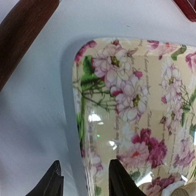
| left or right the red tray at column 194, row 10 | Right. |
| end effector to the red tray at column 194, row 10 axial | 93 mm. |
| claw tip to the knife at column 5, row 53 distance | 93 mm. |
